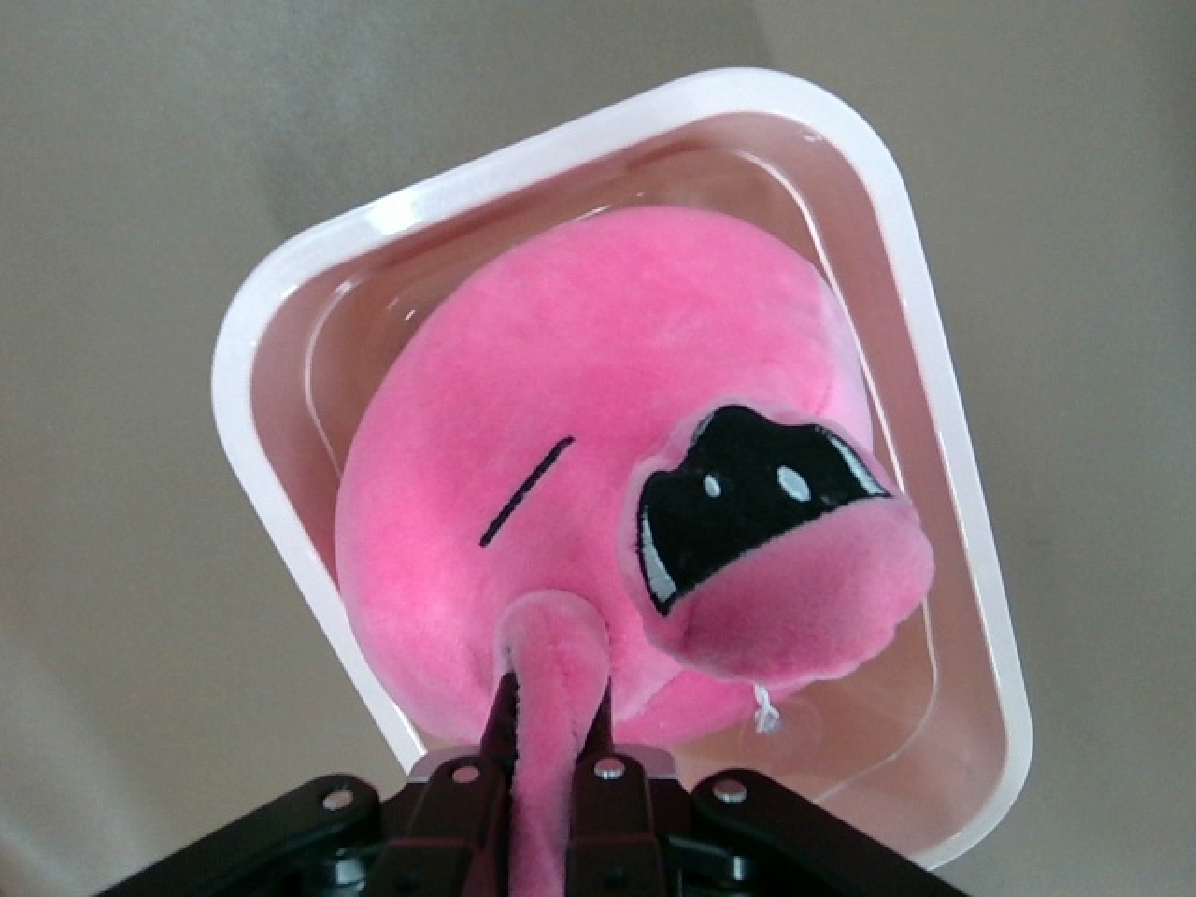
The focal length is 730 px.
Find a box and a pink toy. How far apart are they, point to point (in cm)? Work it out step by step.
Box: pixel (911, 748), depth ~ 33.0 cm
Pink toy: pixel (612, 475), depth ~ 16.5 cm
Gap across the image ~ 19.1 cm
Depth gap = 33.0 - 16.5 = 16.5 cm
Total distance = sqrt(gap across the image**2 + depth gap**2) = sqrt(19.1**2 + 16.5**2) = 25.2 cm
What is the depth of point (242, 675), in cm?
40.2
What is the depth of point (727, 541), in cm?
13.6
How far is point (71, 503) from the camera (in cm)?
37.1
